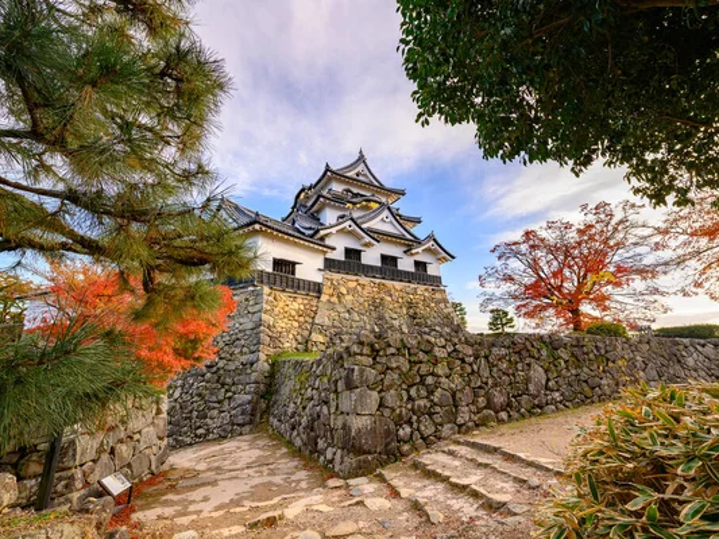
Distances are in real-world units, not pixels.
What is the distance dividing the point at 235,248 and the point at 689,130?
15.6ft

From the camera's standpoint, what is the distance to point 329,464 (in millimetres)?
5264

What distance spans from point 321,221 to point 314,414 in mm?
13468

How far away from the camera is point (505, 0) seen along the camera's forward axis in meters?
2.42

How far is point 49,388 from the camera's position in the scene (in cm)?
156

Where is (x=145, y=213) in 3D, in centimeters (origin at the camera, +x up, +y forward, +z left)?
(41, 249, 157)

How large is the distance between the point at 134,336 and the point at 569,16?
390 centimetres

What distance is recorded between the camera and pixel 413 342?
5.76 metres

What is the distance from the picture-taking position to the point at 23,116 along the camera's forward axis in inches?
81.8

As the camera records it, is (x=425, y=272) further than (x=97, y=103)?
Yes

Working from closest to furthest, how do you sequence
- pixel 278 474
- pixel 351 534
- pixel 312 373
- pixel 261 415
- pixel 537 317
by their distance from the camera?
pixel 351 534
pixel 278 474
pixel 312 373
pixel 261 415
pixel 537 317

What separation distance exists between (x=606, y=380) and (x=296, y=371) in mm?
7419

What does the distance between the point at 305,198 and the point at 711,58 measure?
19.1 m

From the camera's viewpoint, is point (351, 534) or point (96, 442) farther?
point (96, 442)

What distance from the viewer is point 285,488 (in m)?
4.74

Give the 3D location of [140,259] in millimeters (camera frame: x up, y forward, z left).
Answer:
(82, 2771, 1781)

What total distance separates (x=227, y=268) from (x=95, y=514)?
80.0 inches

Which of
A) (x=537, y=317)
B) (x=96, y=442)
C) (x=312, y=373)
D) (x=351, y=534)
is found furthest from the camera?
(x=537, y=317)

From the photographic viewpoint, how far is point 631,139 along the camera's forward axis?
11.4 ft

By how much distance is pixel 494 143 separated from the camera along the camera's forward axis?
3.63 metres

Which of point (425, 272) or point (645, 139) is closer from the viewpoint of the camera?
point (645, 139)

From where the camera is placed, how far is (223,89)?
106 inches

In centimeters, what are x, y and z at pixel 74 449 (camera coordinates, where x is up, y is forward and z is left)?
(-216, 408, 339)
